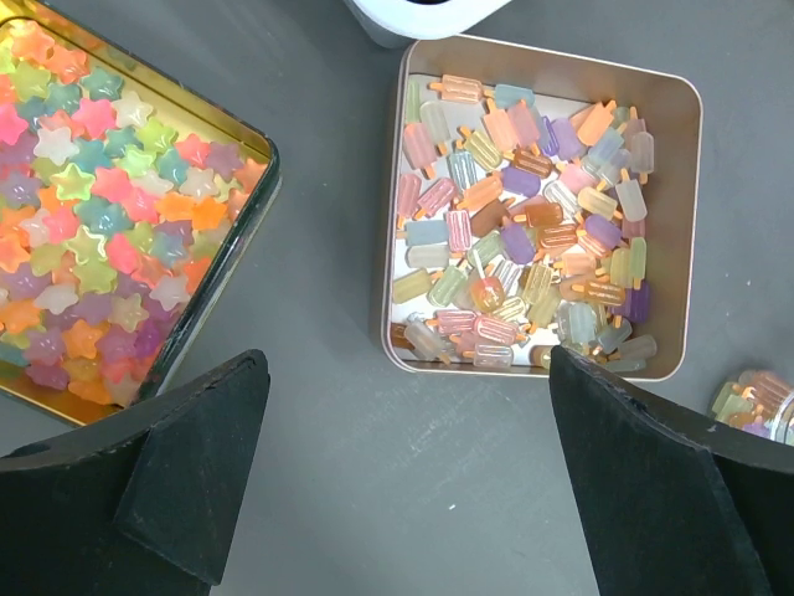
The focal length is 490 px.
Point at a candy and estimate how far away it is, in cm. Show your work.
Location: (535, 224)
Opposite edges: (525, 213), (562, 213)
Size in the image = 562 − 525 = 37 px
True size ≈ 2.5 cm
Distance = focal length × true size / size in the image = 490 × 2.5 / 37 = 33.1 cm
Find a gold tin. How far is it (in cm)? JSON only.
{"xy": [206, 292], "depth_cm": 25.0}
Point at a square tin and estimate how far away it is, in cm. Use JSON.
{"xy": [392, 248], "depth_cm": 25.0}
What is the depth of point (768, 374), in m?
0.345
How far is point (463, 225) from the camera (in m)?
0.313
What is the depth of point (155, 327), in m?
0.265
